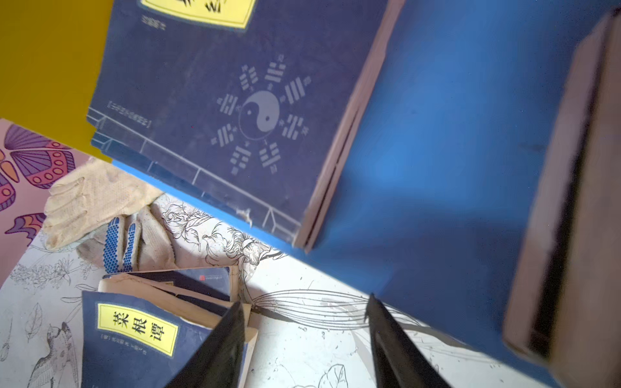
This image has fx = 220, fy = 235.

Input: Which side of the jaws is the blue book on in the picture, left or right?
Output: left
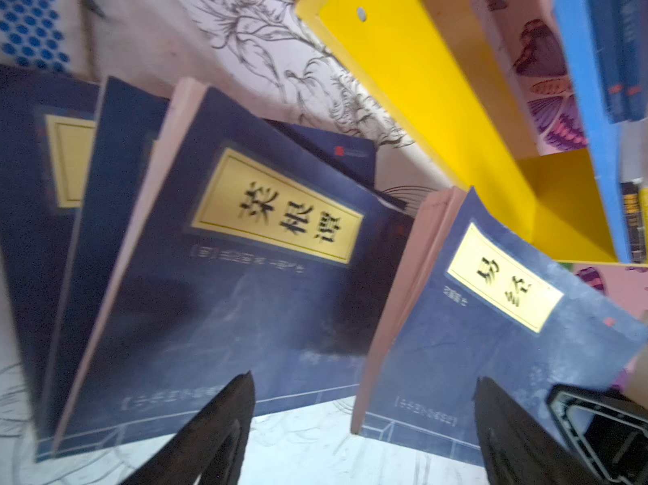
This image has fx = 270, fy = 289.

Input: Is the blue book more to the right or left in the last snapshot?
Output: left
